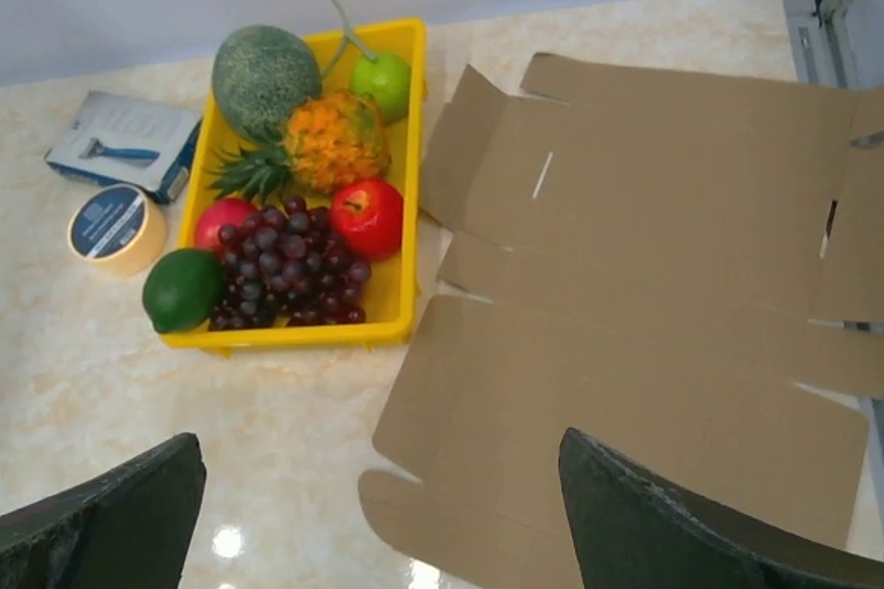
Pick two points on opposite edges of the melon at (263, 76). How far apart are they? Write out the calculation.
Actual size ≈ 11.8 cm
Edges: (225, 117), (299, 38)
Apparent size = √((299 − 225)² + (117 − 38)²) = 108 px
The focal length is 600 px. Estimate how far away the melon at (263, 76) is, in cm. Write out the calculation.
Distance = focal length × actual size ÷ apparent size = 600 × 11.8 ÷ 108 = 65.6 cm
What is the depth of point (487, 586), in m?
0.477
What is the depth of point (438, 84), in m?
0.679
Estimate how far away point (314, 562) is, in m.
0.516
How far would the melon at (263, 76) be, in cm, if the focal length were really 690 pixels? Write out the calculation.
Distance = focal length × actual size ÷ apparent size = 690 × 11.8 ÷ 108 = 75.4 cm
